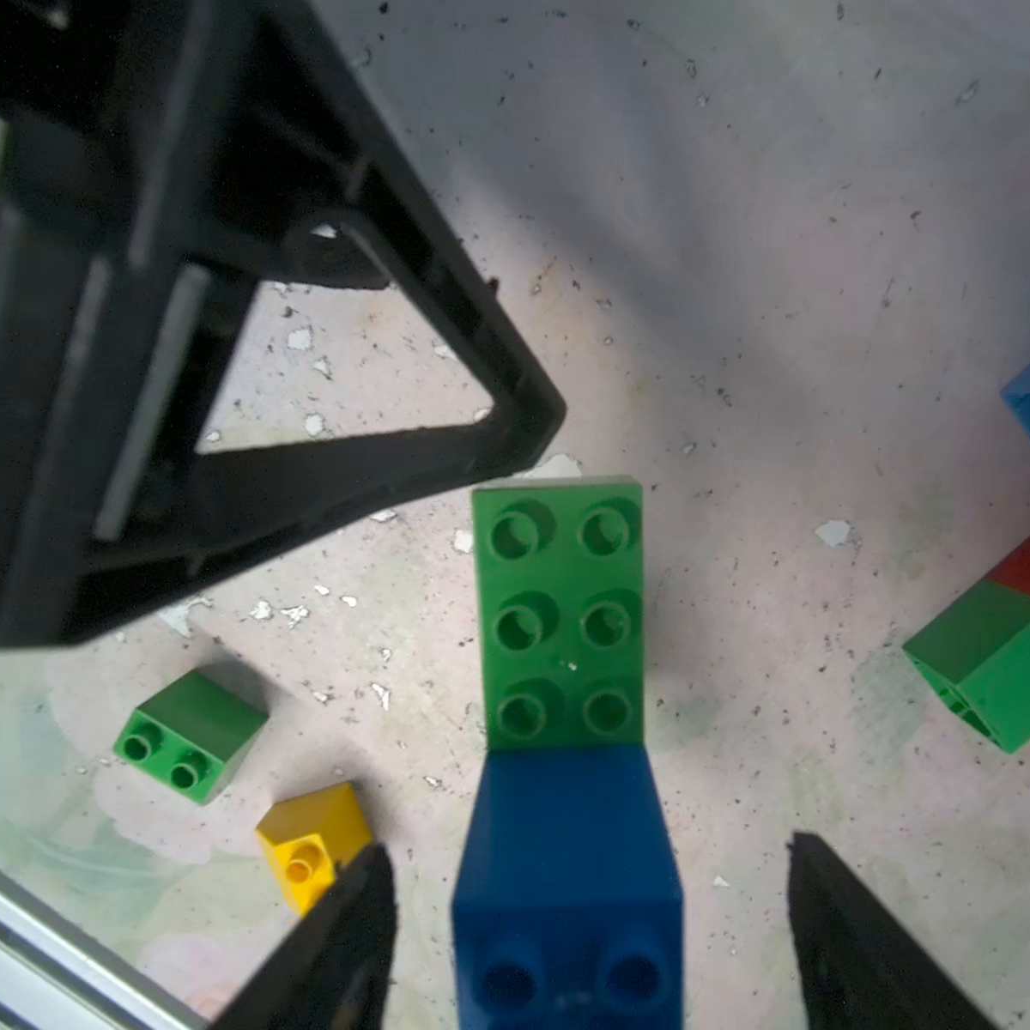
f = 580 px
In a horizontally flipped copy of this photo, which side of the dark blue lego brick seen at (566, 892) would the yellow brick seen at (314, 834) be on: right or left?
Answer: Right.
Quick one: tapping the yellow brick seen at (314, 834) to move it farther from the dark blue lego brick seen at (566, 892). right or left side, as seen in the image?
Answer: Right.
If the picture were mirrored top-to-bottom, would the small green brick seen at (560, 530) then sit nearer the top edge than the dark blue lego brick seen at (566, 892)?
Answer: No.
